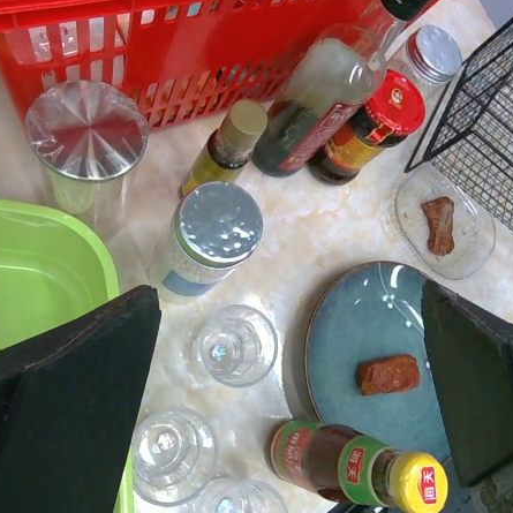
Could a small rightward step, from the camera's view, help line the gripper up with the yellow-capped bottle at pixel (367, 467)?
yes

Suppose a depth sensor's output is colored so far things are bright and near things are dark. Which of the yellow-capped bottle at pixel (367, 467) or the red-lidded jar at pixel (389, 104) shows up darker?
the yellow-capped bottle

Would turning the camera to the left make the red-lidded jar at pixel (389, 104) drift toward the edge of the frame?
yes

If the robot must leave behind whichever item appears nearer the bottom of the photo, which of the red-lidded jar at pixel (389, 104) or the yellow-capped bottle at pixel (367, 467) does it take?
the red-lidded jar

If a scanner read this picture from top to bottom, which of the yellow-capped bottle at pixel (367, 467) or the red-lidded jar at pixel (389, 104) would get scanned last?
the yellow-capped bottle

